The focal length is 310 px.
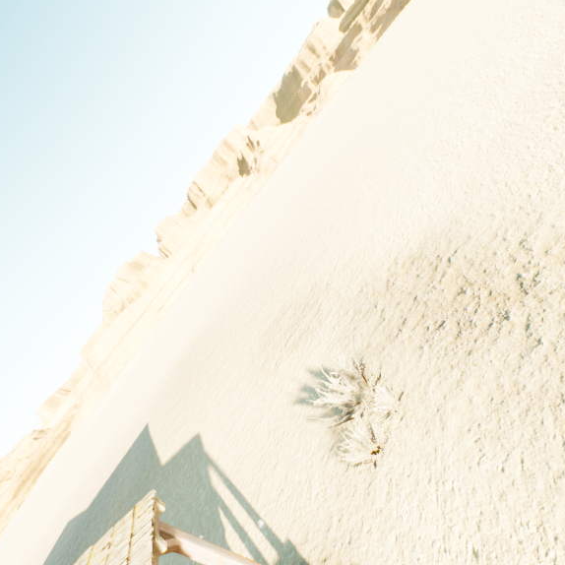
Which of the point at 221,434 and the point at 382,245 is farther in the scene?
the point at 221,434

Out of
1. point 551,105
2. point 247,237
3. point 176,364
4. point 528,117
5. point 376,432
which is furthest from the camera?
point 247,237

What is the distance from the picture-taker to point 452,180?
387 inches

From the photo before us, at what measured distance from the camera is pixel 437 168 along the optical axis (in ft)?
36.6

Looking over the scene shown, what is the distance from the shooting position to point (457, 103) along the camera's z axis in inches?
530

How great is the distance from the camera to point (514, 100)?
9.80 m

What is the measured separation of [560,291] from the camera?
4947mm

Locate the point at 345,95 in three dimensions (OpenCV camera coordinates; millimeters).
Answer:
(12510, -36453, 62204)

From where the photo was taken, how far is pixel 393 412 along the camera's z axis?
5.95 m

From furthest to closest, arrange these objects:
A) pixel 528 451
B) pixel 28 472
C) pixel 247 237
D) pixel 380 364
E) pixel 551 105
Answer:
pixel 28 472 → pixel 247 237 → pixel 551 105 → pixel 380 364 → pixel 528 451

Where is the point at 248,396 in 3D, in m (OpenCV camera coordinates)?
(-1.29, 4.38, 12.04)

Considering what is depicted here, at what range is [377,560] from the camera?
464 centimetres

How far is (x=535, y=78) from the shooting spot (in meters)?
9.60

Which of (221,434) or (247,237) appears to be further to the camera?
(247,237)

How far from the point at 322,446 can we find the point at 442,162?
33.3 ft

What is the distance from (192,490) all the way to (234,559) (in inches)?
303

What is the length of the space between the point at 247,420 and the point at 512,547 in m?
8.45

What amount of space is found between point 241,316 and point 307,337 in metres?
10.0

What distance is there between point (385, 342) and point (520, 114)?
7.83 metres

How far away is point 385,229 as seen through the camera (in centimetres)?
1147

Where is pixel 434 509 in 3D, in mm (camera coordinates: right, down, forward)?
(2219, 3310, 4452)

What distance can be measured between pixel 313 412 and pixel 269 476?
6.43 feet

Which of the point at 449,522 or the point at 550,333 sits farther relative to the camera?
the point at 550,333
